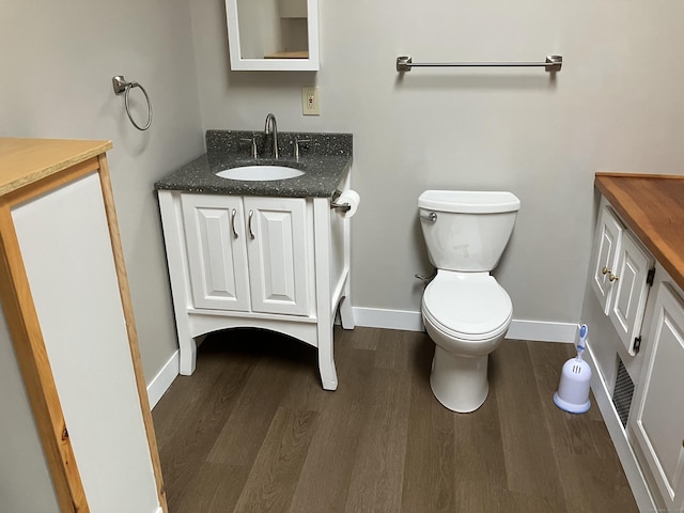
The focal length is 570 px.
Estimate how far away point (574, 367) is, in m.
2.174
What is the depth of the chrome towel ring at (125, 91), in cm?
186.8
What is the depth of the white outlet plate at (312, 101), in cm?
240.2
